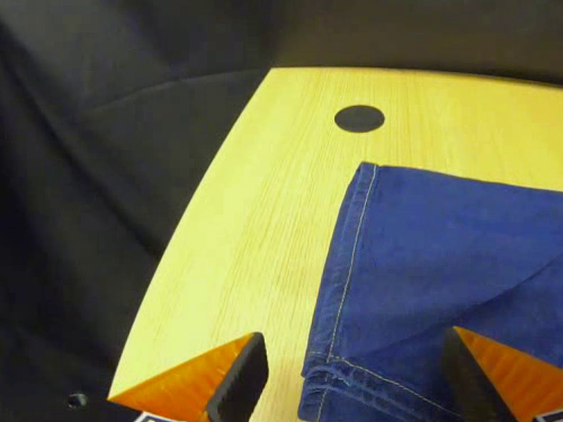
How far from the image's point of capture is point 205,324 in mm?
230

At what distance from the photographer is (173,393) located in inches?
3.94

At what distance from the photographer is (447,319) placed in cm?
20.2

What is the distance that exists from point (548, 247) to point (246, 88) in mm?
427

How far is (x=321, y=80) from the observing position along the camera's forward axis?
420mm

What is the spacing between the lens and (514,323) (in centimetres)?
18.7

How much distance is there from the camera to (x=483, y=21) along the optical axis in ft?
1.034

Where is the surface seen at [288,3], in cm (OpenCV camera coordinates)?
(-0.3, -27.2, 35.7)

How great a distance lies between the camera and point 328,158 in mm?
323

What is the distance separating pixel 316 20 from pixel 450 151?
0.787 feet

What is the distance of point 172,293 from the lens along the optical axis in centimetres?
25.1

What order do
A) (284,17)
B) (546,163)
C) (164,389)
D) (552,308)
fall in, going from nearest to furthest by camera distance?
(164,389) → (552,308) → (546,163) → (284,17)

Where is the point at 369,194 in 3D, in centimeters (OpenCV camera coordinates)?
(7.0, -1.5, 27.9)

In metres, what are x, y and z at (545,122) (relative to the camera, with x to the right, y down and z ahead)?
(0.289, -0.112, 0.310)

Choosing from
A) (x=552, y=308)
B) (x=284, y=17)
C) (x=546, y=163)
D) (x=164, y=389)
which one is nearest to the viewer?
(x=164, y=389)

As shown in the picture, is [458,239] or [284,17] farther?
[284,17]

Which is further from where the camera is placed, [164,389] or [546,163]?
[546,163]

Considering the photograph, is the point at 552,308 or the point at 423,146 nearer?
the point at 552,308

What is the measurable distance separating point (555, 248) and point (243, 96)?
435 mm

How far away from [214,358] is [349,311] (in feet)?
0.381

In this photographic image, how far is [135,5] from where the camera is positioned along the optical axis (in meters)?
0.357

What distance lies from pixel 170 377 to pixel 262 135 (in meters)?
0.291

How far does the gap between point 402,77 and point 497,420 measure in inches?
16.95
